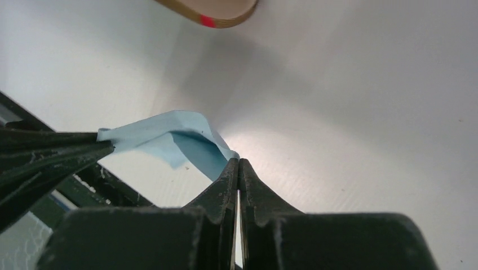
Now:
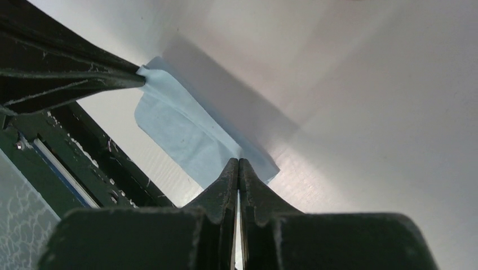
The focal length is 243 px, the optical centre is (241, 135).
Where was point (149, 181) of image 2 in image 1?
[138, 195]
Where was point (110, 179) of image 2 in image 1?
[107, 200]
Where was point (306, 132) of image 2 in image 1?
[239, 124]
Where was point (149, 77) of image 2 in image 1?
moved
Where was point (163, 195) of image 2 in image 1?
[153, 205]
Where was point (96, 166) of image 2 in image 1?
[93, 192]
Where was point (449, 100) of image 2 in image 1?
[322, 79]
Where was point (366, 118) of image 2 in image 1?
[275, 104]
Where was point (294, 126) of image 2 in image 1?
[230, 122]
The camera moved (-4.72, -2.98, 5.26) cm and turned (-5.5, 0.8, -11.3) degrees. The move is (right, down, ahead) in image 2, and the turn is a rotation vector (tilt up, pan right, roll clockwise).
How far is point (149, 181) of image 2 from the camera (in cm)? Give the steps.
In image 1: (138, 195)
Lens distortion: small
With the camera's turn undone = (138, 195) rotated by (5.5, -0.8, 11.3) degrees = (128, 150)
Disparity in y = 150 - 181 = -31 px
Pixels from centre = 150 - 135 = 15 px
Depth = (focal length * move down - pixels from centre * move ahead) / disparity = (243 * (-2.98) - 15 * 5.26) / (-31) = (-724.14 - 78.9) / (-31) = -803.04 / (-31) = 25.9 cm
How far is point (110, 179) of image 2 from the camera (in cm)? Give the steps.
In image 1: (107, 200)
Lens distortion: small
With the camera's turn undone = (107, 200) rotated by (5.5, -0.8, 11.3) degrees = (97, 149)
Disparity in y = 149 - 179 = -30 px
Pixels from centre = 149 - 135 = 14 px
Depth = (focal length * move down - pixels from centre * move ahead) / disparity = (243 * (-2.98) - 14 * 5.26) / (-30) = (-724.14 - 73.64) / (-30) = -797.78 / (-30) = 26.6 cm
